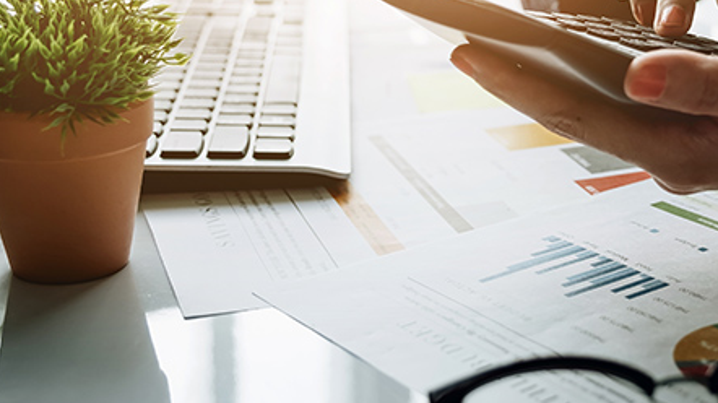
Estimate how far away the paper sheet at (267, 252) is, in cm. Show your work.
Endpoints: (161, 262), (360, 233)
Actual span ≈ 11.6 cm
Apparent span = √((360 − 161)² + (262 − 233)²) = 201 px
Focal length ≈ 960 px
Depth = focal length × actual span ÷ apparent span = 960 × 11.6 ÷ 201 = 55.4 cm
